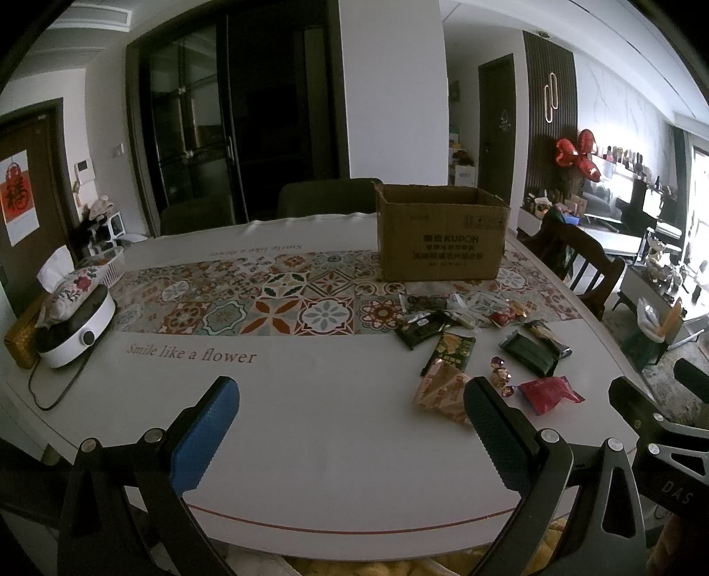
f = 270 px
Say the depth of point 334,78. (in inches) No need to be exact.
45 in
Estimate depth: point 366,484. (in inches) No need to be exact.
8 in
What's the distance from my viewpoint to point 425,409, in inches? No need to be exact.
11 in
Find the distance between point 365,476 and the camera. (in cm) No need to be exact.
22 cm
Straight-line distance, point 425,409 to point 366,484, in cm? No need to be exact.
11 cm
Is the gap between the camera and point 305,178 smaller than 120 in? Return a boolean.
true
